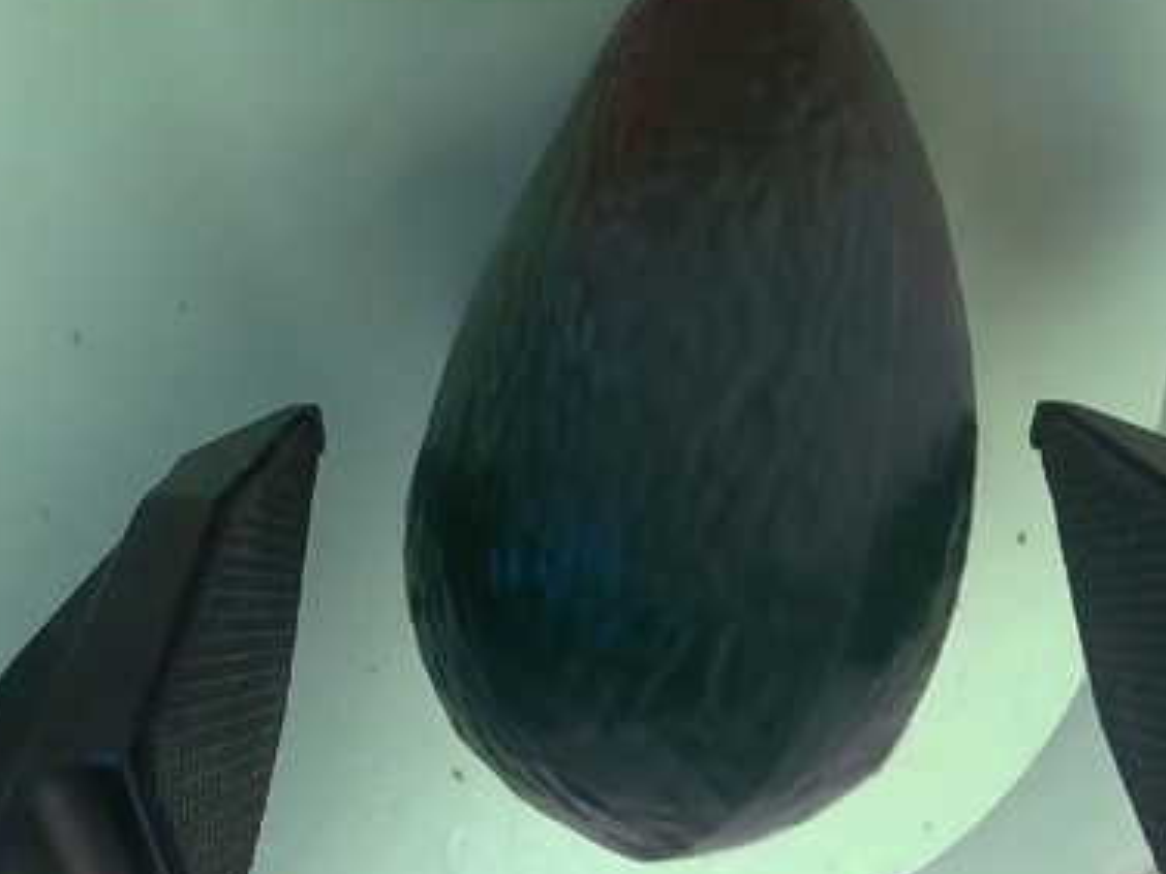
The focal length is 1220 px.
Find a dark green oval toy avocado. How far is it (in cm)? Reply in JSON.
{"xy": [696, 485], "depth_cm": 9.8}
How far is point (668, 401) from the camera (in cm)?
9.9
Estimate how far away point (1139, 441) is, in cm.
11.1
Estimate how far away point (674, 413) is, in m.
0.10
